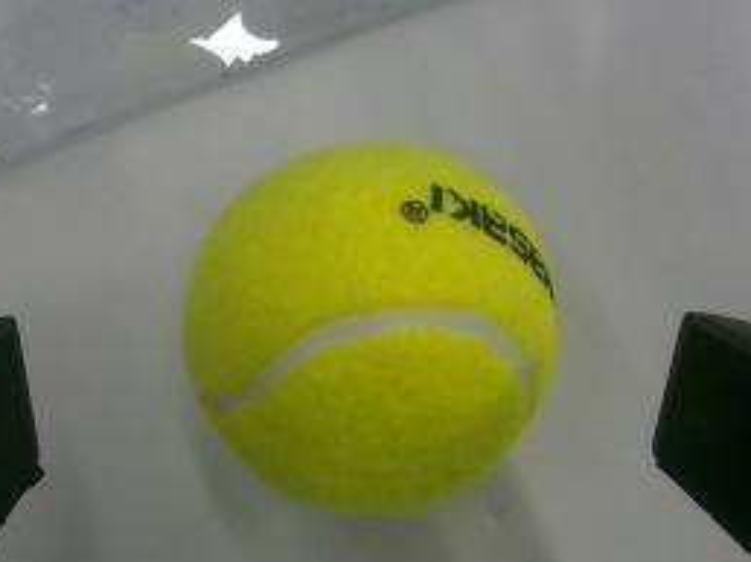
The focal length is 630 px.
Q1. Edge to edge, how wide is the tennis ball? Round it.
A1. 6 cm

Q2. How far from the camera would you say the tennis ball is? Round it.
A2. 9 cm

